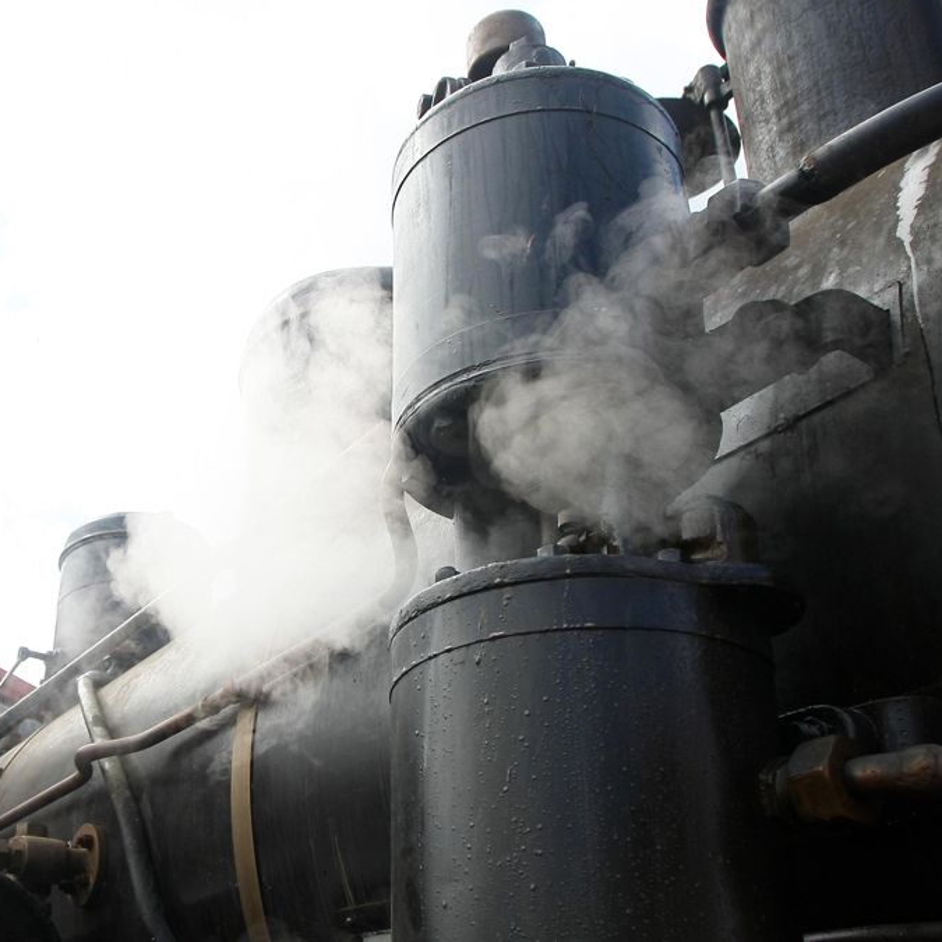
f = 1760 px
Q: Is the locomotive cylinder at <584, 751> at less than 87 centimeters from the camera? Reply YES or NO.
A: NO
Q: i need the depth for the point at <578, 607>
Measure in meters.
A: approx. 1.931 meters
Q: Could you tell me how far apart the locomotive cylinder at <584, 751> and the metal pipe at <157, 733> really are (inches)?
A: approx. 46.6 inches
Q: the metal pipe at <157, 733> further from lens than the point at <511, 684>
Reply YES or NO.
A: YES
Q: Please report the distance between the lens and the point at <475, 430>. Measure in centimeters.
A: approx. 222.4 centimeters
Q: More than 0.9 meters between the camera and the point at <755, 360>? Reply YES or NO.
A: YES
